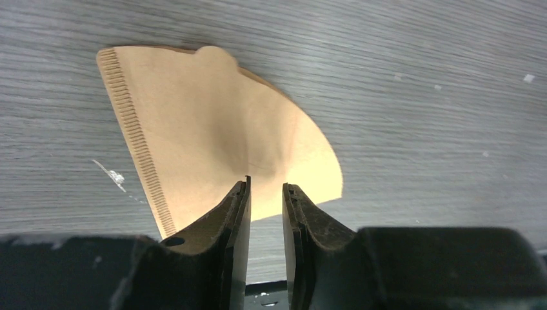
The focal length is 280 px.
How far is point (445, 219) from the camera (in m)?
0.26
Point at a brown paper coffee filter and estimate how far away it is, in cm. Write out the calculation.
Pixel: (215, 128)
Opposite edges: (129, 148), (293, 103)
Size in pixels = sqrt((293 - 129)^2 + (148 - 103)^2) = 170 px
True size: about 8.7 cm
Depth = focal length * true size / size in pixels = 280 * 8.7 / 170 = 14.3 cm
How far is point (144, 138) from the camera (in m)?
0.14
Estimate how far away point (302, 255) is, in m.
0.08
